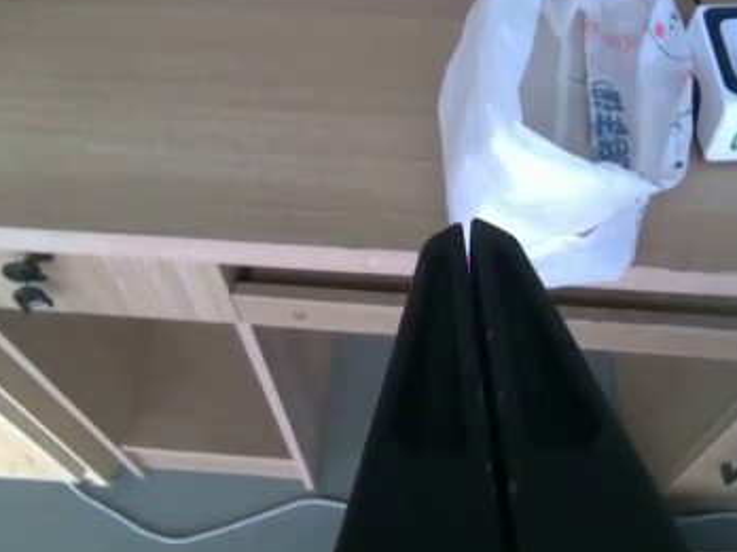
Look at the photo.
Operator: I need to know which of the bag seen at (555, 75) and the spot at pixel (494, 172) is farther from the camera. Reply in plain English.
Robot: Comparing the spot at pixel (494, 172) and the bag seen at (555, 75), the more distant object is the bag seen at (555, 75).
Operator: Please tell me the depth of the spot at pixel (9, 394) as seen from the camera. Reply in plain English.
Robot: Measured from the camera, the spot at pixel (9, 394) is 33.2 in away.
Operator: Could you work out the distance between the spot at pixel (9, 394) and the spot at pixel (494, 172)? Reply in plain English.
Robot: In the real scene, the spot at pixel (9, 394) and the spot at pixel (494, 172) are separated by 27.6 in, point to point.
